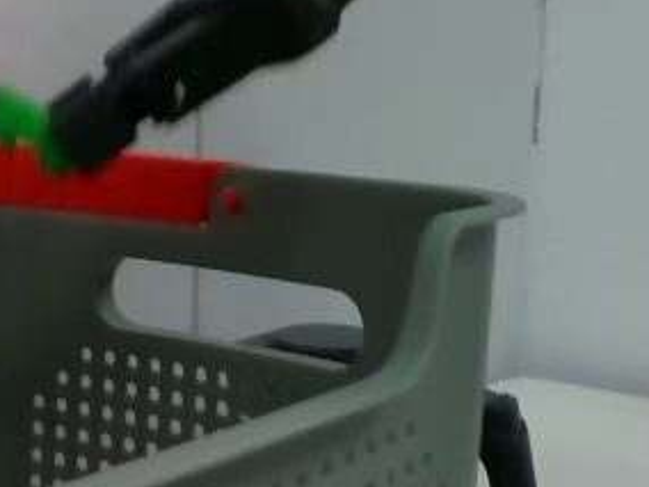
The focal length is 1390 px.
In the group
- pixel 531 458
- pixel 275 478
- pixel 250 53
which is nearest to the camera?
pixel 275 478

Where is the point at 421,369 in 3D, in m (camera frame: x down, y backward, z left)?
(0.030, -0.334, -0.023)

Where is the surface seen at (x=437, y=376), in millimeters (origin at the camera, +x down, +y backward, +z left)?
(33, -350, -28)

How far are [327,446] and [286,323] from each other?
43.9 cm

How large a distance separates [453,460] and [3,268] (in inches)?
8.43

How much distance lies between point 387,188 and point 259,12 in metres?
0.067

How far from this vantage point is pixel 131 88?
1.450ft

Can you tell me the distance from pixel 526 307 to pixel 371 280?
1.896ft

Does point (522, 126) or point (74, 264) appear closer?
point (74, 264)

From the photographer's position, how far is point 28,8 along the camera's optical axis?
1.894 ft

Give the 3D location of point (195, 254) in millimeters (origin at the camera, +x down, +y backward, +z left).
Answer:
(4, -484, 45)

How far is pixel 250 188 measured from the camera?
47.0cm

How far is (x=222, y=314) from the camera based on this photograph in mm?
703

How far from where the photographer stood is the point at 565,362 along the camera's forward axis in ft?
3.251

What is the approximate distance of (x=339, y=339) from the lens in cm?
53.9

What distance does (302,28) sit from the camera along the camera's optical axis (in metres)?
0.426

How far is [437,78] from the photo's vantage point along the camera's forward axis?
0.859m

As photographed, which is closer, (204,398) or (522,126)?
(204,398)

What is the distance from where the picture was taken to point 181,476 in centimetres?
25.9

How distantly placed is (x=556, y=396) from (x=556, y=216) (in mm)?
129

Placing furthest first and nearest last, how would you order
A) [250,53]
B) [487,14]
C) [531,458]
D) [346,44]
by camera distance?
[487,14]
[346,44]
[531,458]
[250,53]

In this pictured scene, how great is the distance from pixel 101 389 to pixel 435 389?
0.187 m

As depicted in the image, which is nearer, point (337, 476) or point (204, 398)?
point (337, 476)
